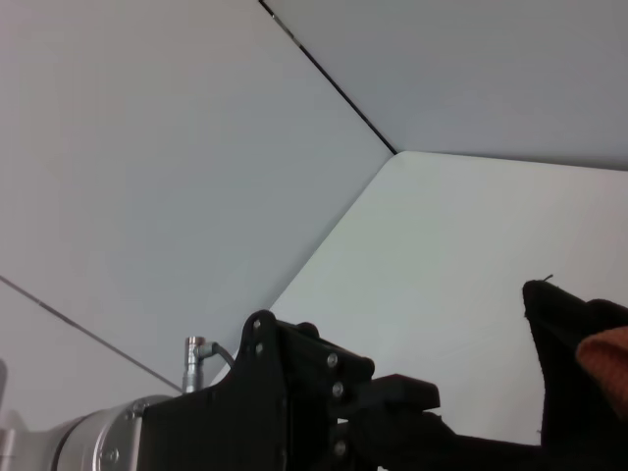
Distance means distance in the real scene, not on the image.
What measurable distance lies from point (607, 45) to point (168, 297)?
505 mm

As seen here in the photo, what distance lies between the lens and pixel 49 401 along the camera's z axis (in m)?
0.653

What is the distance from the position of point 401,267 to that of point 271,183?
203mm

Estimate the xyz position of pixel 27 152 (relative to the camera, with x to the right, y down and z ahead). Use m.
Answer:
(-0.287, -0.083, 0.589)

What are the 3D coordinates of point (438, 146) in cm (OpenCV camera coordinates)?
(13.3, -10.2, 67.4)

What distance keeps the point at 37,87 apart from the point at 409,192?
39.9 cm

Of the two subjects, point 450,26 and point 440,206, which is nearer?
point 450,26

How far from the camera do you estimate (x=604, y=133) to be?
0.471 m

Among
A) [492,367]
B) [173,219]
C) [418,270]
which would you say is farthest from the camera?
[173,219]

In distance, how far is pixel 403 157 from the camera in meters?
0.739

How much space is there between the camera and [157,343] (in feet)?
2.270

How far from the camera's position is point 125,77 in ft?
2.011

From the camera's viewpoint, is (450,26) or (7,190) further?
(7,190)

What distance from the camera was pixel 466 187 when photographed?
0.610 m

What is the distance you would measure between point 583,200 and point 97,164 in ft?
1.531

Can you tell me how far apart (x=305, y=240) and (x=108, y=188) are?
0.241 metres

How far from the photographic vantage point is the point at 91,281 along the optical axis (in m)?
0.643

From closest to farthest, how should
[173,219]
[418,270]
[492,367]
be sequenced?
[492,367], [418,270], [173,219]

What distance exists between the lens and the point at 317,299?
66.5cm

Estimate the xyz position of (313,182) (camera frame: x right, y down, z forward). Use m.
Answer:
(-0.009, -0.068, 0.732)

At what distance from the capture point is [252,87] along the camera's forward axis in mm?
674

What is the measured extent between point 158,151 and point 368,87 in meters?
0.242
